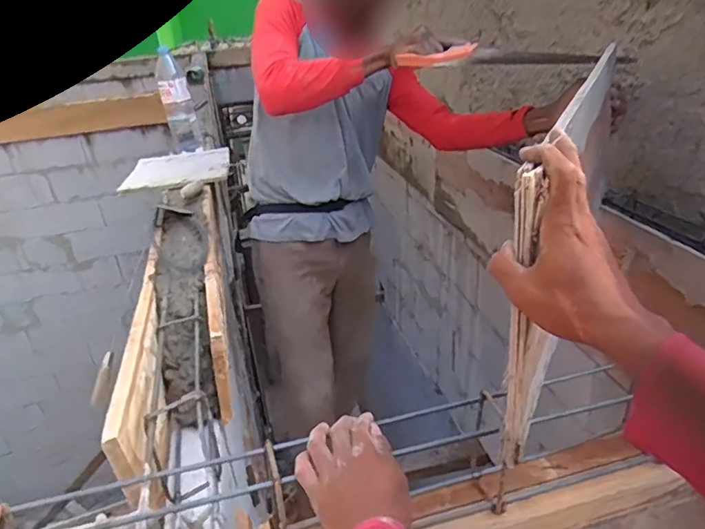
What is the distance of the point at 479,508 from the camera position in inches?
26.12

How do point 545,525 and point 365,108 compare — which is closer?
point 545,525

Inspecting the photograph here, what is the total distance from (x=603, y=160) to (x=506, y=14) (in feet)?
2.111

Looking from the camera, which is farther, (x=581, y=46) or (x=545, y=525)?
(x=581, y=46)

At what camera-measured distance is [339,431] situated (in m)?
0.590

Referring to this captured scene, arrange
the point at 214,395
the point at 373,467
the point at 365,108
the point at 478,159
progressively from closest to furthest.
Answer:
1. the point at 373,467
2. the point at 214,395
3. the point at 365,108
4. the point at 478,159

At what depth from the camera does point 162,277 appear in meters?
0.981

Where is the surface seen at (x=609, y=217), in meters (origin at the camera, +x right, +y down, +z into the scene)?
(0.515, -0.095, 1.076)

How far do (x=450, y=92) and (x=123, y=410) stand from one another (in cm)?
178.6

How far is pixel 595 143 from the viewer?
110.9 centimetres

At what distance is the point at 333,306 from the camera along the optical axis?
59.71 inches

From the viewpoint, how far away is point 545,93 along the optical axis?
4.861 feet

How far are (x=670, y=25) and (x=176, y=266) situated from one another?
105.6cm

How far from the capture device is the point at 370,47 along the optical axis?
1.535 metres

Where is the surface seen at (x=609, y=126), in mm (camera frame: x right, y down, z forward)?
(517, -278, 1081)

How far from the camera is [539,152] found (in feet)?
1.372

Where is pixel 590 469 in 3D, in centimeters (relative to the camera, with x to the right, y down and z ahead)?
(30.3, 26.2, 68.3)

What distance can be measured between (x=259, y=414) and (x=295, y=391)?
113.4cm

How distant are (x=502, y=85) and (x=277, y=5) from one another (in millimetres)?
877

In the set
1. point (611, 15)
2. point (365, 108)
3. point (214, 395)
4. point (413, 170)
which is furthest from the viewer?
point (413, 170)

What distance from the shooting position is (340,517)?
508 mm

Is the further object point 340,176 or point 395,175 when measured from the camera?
point 395,175

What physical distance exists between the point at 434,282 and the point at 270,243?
1073mm
